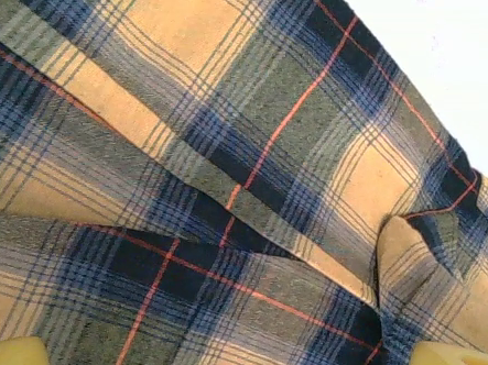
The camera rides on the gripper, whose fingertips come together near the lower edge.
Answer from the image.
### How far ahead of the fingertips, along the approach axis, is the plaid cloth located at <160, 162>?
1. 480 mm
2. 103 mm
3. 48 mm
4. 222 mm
2.

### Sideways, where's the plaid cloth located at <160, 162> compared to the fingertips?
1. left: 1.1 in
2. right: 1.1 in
1.

